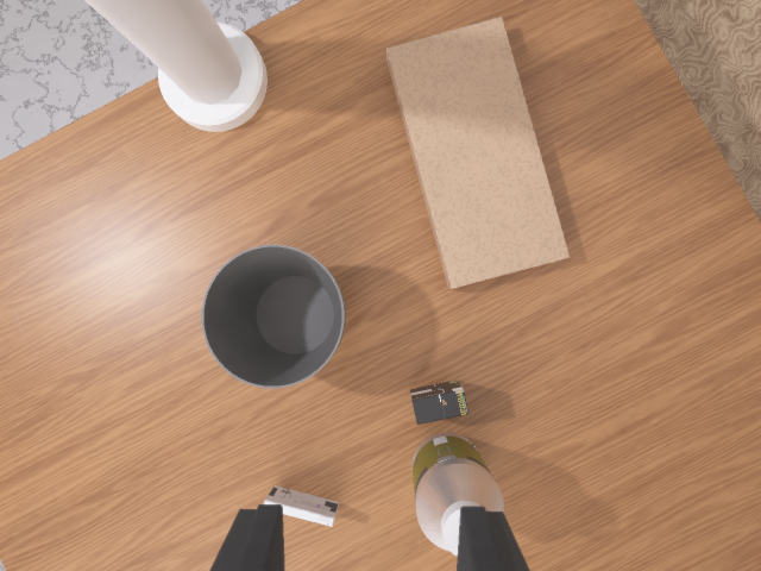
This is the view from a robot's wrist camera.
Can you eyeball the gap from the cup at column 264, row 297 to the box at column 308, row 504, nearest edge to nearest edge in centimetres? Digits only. 10
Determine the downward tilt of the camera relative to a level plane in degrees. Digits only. 87
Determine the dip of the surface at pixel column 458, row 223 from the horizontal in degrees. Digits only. 0
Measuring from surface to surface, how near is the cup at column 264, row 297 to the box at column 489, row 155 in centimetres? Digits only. 9
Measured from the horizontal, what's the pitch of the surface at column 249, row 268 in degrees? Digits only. 82
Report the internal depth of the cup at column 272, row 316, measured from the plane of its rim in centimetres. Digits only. 8
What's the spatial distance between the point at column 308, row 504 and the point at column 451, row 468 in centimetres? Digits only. 14
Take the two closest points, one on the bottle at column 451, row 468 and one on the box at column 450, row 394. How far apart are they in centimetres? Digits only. 2
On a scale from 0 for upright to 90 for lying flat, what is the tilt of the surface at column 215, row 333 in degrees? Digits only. 3
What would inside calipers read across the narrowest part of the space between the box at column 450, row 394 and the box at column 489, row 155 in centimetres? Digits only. 8
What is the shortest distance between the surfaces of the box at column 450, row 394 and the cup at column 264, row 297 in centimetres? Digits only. 7
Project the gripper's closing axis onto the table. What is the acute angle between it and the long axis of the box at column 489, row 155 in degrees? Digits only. 74
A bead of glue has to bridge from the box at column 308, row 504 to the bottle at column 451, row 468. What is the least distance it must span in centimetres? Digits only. 7
